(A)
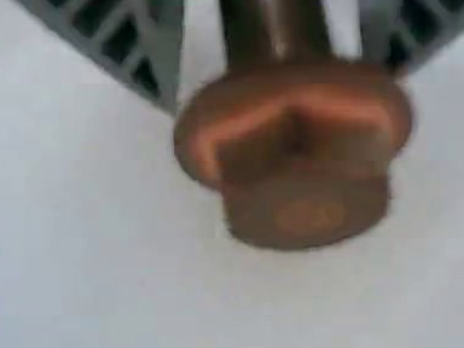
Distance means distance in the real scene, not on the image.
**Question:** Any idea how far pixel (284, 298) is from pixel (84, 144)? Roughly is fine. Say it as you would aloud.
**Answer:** seven centimetres

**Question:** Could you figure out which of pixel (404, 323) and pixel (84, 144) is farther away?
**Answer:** pixel (404, 323)

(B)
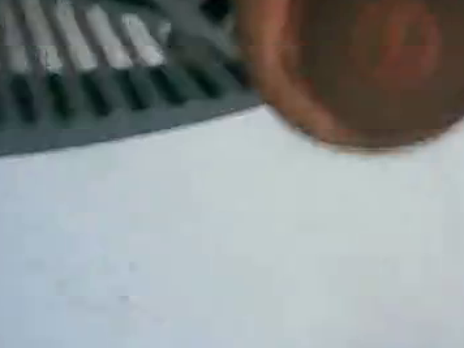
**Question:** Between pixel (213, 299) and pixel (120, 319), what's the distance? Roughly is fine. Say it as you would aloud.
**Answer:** four centimetres

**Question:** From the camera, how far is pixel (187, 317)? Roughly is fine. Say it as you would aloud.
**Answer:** twenty-two centimetres

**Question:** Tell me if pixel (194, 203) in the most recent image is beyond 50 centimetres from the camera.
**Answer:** nope

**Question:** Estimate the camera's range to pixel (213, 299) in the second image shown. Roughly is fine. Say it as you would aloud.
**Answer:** twenty-three centimetres

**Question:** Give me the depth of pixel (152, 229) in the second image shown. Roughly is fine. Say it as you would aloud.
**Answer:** twenty-four centimetres

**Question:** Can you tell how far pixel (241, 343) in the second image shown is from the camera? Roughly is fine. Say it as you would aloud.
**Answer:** twenty-two centimetres

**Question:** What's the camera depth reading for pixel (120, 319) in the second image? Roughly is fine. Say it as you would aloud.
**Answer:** twenty-two centimetres

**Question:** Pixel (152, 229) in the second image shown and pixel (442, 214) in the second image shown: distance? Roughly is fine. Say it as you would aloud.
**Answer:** thirteen centimetres

